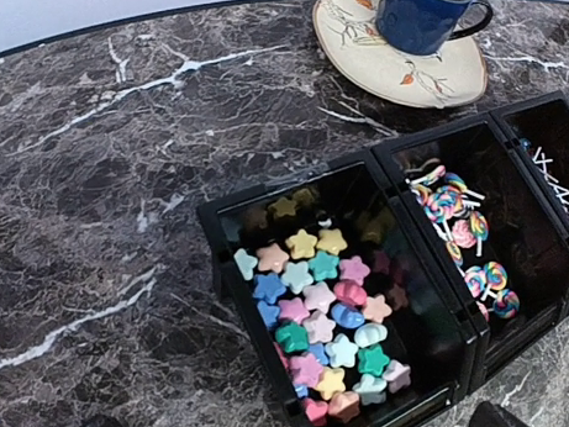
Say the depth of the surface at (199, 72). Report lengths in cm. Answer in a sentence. Measured from the camera, the surface at (199, 72) is 38.6 centimetres away.
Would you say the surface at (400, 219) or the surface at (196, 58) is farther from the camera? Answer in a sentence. Given the surface at (400, 219) and the surface at (196, 58), the farther one from the lens is the surface at (196, 58).
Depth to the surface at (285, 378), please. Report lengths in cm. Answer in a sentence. The estimated depth of the surface at (285, 378) from the camera is 20.6 centimetres.
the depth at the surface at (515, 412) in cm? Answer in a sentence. From the viewpoint of this photo, the surface at (515, 412) is 28.3 centimetres away.
